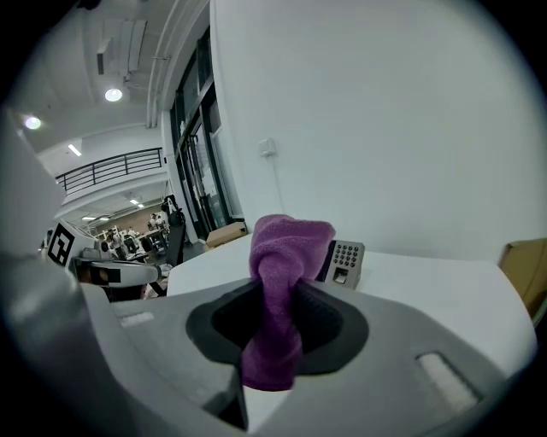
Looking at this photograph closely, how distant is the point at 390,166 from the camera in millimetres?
337

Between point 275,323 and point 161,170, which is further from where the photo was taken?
point 161,170

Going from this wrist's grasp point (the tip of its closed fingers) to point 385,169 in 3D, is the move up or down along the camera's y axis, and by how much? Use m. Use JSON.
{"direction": "up", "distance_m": 0.218}

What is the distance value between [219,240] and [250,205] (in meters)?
0.345

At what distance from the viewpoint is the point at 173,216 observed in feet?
3.724

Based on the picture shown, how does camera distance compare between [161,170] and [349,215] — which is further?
[161,170]

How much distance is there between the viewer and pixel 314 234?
0.349 ft

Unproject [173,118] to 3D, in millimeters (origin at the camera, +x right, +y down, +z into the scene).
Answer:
(-3375, -3322, 3035)

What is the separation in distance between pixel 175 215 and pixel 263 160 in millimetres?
1027

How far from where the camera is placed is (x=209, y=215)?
2.411 m

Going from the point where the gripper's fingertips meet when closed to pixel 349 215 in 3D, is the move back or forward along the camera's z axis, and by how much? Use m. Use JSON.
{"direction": "forward", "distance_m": 0.384}

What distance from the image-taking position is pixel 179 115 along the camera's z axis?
263.6 centimetres

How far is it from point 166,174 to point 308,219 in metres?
5.840

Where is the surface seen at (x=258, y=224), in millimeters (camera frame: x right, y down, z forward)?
(-15, 7, 122)

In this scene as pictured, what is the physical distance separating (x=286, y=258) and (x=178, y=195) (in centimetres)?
465.5

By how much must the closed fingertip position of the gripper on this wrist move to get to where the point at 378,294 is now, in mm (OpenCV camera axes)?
(243, 123, 116)

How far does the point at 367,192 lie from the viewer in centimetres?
41.6

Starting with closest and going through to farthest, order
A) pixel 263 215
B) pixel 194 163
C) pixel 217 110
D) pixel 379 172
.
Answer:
pixel 379 172 → pixel 263 215 → pixel 217 110 → pixel 194 163

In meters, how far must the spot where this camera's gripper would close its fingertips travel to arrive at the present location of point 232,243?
0.769

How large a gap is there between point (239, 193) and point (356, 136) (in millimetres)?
796

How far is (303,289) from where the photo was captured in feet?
0.278

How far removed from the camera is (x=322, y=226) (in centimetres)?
10.9

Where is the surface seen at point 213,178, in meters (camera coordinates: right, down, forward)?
(-0.907, -0.567, 1.767)

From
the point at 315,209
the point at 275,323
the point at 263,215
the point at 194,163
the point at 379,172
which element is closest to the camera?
the point at 275,323

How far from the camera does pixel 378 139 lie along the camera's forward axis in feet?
1.098

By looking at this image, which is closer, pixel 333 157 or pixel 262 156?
pixel 333 157

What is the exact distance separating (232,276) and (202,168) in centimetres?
238.1
